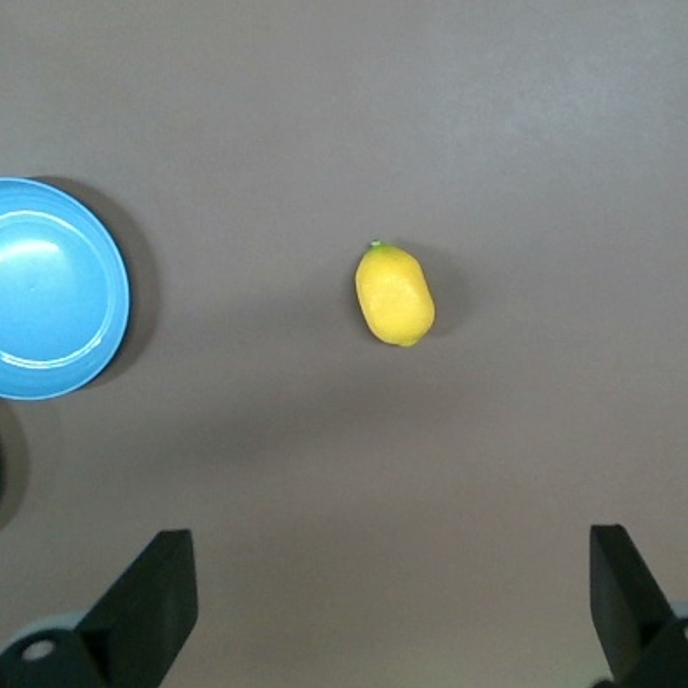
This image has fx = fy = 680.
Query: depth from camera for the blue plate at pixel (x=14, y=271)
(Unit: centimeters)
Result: 59.5 cm
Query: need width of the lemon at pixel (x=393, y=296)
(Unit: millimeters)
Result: 58 mm
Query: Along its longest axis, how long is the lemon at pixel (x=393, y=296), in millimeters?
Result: 90 mm
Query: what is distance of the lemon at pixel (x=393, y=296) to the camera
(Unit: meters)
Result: 0.543 m
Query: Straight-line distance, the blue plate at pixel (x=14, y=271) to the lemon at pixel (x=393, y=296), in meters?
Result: 0.346 m
